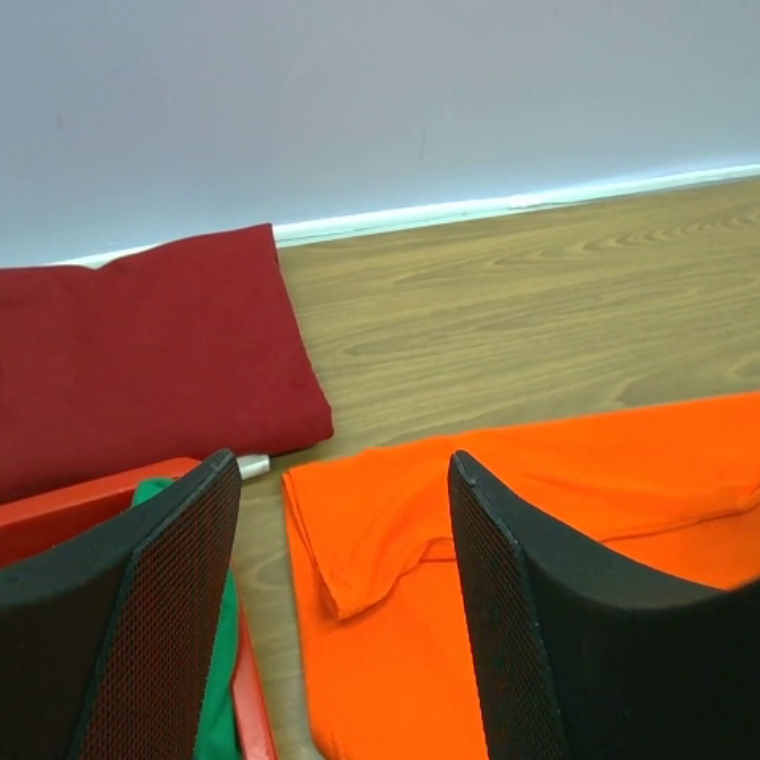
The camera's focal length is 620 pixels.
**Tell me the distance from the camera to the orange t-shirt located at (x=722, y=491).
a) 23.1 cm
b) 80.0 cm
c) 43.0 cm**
c

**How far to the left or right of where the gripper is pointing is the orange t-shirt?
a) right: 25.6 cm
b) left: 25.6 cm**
a

